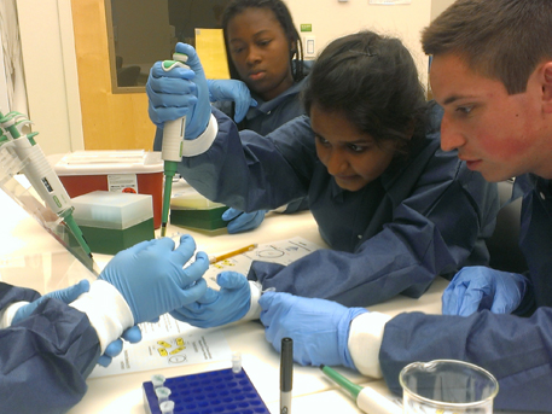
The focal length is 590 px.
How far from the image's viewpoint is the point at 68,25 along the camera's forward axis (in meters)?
2.79

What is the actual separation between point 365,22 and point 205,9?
0.88 metres

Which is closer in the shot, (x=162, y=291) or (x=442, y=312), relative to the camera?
(x=162, y=291)

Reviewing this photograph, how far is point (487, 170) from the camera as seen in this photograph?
0.96 m

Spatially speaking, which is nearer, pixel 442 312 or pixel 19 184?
pixel 442 312

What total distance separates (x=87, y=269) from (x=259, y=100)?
43.9 inches

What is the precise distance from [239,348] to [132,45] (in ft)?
7.71

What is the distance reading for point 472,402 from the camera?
0.60m

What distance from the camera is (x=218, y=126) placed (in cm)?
134

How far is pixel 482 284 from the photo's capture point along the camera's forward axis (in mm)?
1035

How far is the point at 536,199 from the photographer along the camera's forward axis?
1059 millimetres

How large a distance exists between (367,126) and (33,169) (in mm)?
648

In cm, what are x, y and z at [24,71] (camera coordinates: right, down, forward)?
(-116, -63, 280)

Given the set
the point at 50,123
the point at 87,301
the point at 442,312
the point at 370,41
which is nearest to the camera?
the point at 87,301

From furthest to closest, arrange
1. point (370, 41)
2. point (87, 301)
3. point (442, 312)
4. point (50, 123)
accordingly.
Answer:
point (50, 123)
point (370, 41)
point (442, 312)
point (87, 301)

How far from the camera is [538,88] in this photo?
86cm

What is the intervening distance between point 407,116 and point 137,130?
6.84 ft

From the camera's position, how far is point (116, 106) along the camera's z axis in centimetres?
297

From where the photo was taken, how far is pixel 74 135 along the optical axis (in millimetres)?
2922

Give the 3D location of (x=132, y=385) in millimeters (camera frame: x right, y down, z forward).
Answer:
(-197, 246, 833)

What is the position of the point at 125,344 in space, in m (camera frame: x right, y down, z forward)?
(-0.24, 0.22, 0.95)

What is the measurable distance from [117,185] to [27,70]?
5.43 feet

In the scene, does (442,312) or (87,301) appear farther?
(442,312)
